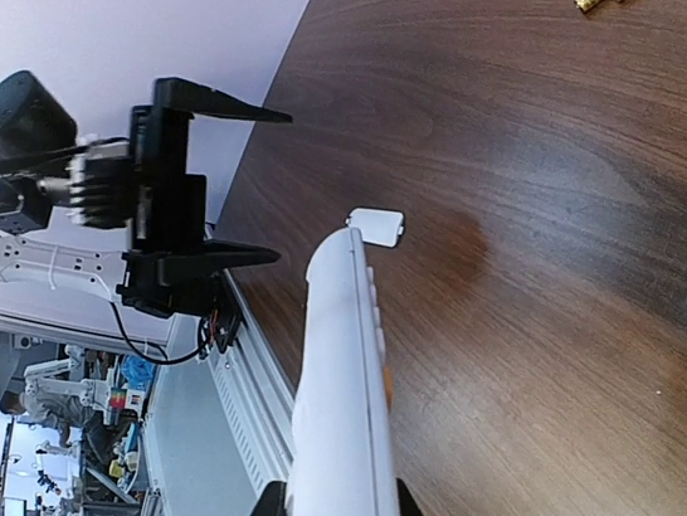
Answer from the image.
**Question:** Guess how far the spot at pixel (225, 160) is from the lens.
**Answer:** About 0.716 m.

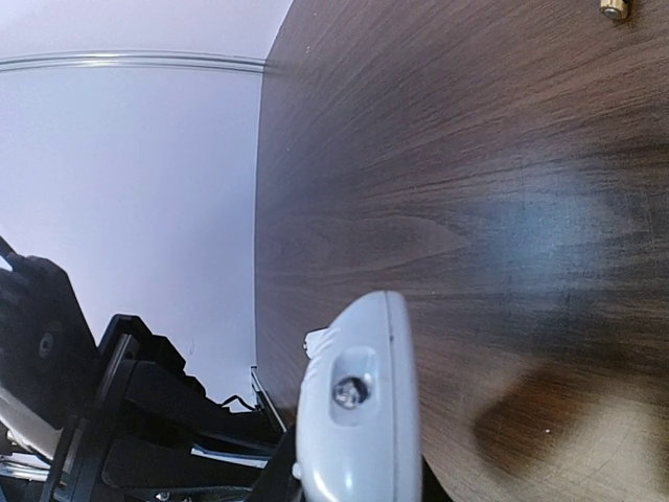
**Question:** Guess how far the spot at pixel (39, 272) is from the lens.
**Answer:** About 0.064 m.

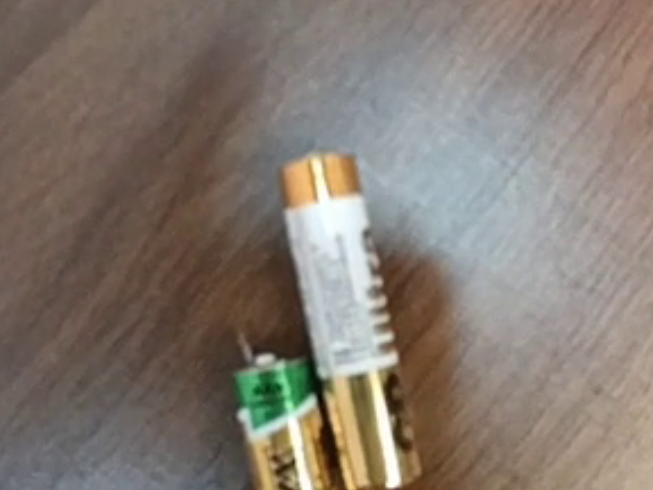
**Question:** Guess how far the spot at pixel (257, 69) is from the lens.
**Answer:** About 0.105 m.

